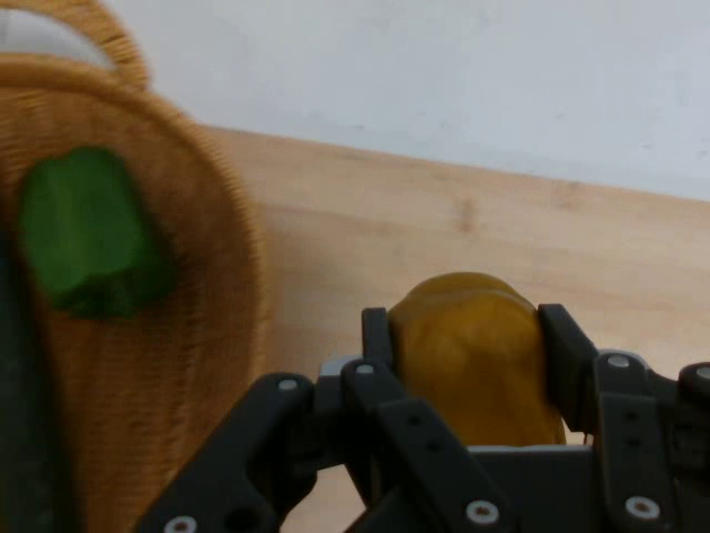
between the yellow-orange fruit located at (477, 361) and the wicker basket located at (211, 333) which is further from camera The farther one is the wicker basket.
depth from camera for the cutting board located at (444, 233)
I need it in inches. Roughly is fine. Roughly 15 inches from the viewpoint.
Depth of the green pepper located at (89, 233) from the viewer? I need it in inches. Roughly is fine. 13 inches, roughly.
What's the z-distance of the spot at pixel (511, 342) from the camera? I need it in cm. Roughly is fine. Roughly 17 centimeters from the viewpoint.
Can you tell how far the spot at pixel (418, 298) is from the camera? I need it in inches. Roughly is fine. The camera is 8 inches from the spot at pixel (418, 298).
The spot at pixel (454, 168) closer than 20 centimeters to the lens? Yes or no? No
